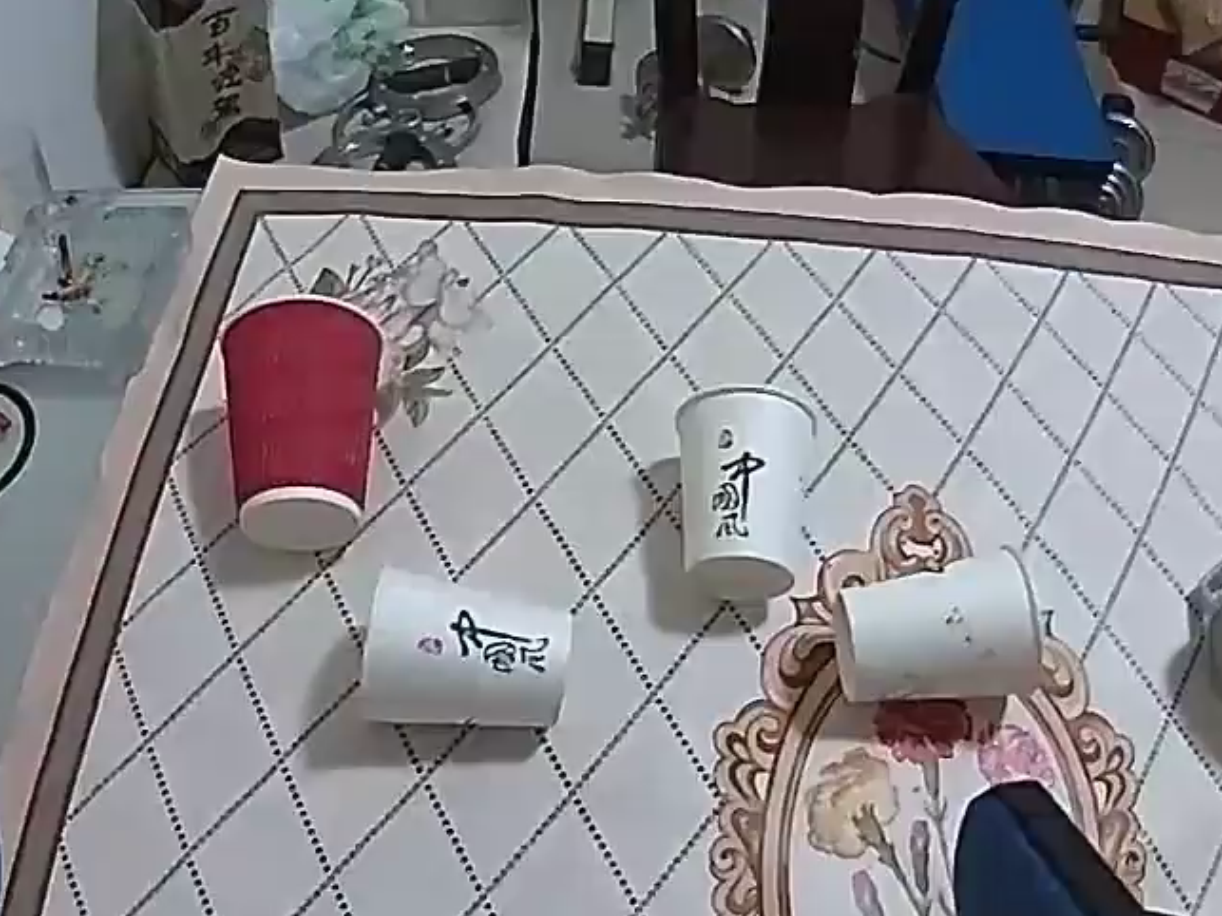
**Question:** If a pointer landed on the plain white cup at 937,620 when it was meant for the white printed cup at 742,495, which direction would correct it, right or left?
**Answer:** Left.

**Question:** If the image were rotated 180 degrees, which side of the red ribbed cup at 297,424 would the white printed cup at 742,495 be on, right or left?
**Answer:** Left.

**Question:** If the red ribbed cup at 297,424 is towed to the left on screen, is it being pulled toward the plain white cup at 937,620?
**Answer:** No.

